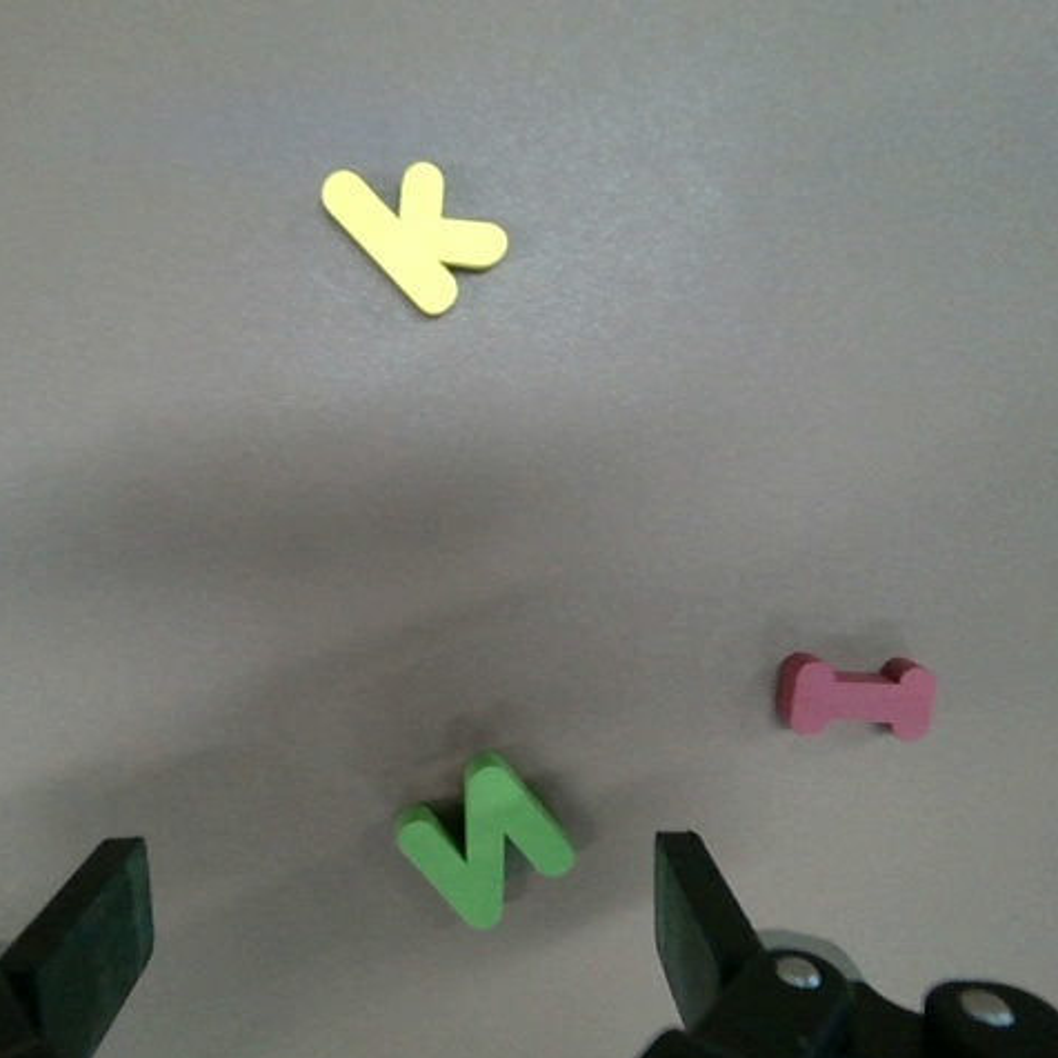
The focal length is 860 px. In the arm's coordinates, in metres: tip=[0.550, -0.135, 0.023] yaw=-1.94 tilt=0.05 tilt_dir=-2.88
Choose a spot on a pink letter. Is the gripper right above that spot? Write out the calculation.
Pink letter: at (854, 699)
Where the gripper would land: (406, 783)
Gap right in the picture ≈ 0.098 m
Gap up in the picture ≈ 0.020 m
Picture right, in the arm's axes = (cos(yaw), sin(yaw)) = (cos(-1.94), sin(-1.94)) = (-0.361, -0.933)
Picture up, in the arm's axes = (-sin(yaw), cos(yaw)) = (0.933, -0.361)
Move = gap right * picture right + gap up * picture up = 0.098 * (-0.361, -0.933) + 0.020 * (0.933, -0.361) = (-0.017, -0.099) m
Target = tip + move = (0.550, -0.135) + (-0.017, -0.099) = (0.533, -0.234) m
Length of the move = sqrt((-0.017)^2 + (-0.099)^2) = 0.100 m
Lined up (within 0.02 m)? 0.100 >= 0.02, so no
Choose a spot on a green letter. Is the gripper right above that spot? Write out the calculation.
Green letter: at (487, 839)
Where the gripper would land: (406, 783)
Gap right in the picture ≈ 0.018 m
Gap up in the picture ≈ -0.010 m
Picture right, in the arm's axes = (cos(yaw), sin(yaw)) = (cos(-1.94), sin(-1.94)) = (-0.361, -0.933)
Picture up, in the arm's axes = (-sin(yaw), cos(yaw)) = (0.933, -0.361)
Move = gap right * picture right + gap up * picture up = 0.018 * (-0.361, -0.933) + (-0.010) * (0.933, -0.361) = (-0.016, -0.013) m
Target = tip + move = (0.550, -0.135) + (-0.016, -0.013) = (0.534, -0.148) m
Length of the move = sqrt((-0.016)^2 + (-0.013)^2) = 0.021 m
Lined up (within 0.02 m)? 0.021 >= 0.02, so no
